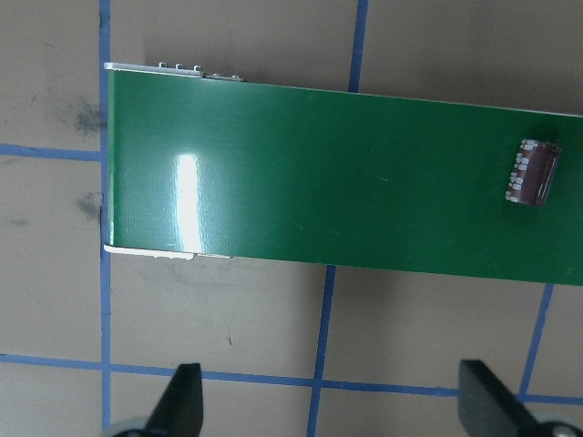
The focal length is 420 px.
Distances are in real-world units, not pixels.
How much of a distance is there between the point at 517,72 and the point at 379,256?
0.23 meters

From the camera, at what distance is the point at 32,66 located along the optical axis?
0.41m

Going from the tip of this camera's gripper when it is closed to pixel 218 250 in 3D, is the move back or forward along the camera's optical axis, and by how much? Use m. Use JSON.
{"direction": "forward", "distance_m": 0.216}

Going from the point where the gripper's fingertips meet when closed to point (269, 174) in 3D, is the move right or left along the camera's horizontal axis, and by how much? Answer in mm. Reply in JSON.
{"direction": "left", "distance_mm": 35}

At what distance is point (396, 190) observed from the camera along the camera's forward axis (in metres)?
0.37

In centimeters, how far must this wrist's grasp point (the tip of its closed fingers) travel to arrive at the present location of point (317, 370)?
34.4

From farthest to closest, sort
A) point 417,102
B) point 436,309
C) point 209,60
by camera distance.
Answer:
point 436,309 > point 209,60 > point 417,102

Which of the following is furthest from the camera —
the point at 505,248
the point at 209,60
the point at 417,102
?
the point at 209,60

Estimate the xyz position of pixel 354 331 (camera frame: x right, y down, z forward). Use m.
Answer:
(0.067, 0.128, 0.473)

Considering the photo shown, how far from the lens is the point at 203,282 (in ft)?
1.50

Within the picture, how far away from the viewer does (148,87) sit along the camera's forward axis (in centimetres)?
34.7

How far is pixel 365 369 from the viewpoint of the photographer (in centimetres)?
48.4

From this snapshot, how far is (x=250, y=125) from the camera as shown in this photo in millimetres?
356

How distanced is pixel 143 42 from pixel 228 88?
123 mm

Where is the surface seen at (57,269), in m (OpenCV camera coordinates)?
(-0.257, 0.055, 0.454)

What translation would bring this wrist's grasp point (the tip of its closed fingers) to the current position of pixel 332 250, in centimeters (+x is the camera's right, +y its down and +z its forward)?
(2.2, -2.9, 21.8)

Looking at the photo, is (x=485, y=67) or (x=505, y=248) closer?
(x=505, y=248)

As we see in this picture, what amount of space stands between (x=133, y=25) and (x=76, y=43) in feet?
0.19

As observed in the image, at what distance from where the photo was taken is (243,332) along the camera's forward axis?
1.550ft

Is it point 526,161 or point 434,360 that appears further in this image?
point 434,360

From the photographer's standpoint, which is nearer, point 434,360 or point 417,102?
point 417,102

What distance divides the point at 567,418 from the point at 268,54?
0.54 metres

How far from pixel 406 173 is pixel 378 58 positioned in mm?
125

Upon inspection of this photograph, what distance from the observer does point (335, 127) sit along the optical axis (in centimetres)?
35.7

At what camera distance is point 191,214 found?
371 mm

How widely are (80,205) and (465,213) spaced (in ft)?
1.25

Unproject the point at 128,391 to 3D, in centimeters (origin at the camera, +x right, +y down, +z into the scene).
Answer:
(-19.3, 20.2, 48.8)
